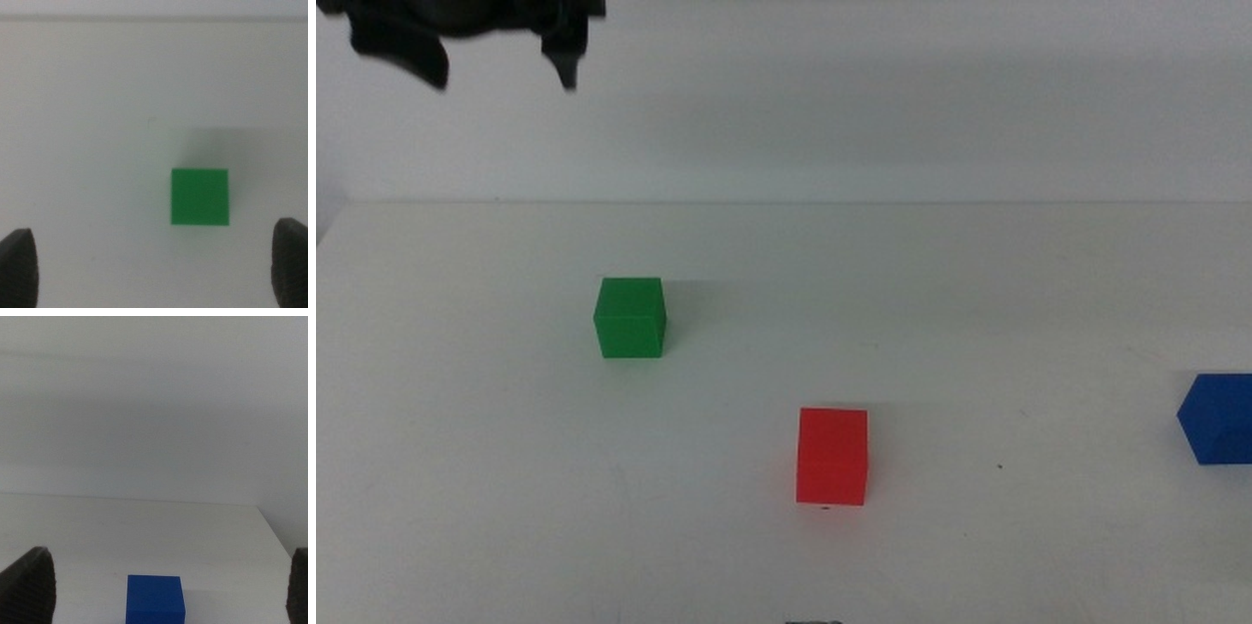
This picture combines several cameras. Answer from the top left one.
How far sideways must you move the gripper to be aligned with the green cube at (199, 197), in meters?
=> I'd say 0.043 meters to the right.
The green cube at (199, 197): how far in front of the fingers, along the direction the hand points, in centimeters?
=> Approx. 19.5 centimeters.
